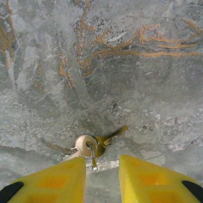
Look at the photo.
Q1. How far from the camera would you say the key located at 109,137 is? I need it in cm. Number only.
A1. 10.2

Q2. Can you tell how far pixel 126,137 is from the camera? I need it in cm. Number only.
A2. 10.1

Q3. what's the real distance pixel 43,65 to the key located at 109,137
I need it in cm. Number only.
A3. 5.8

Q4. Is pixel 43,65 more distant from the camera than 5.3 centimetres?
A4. Yep.

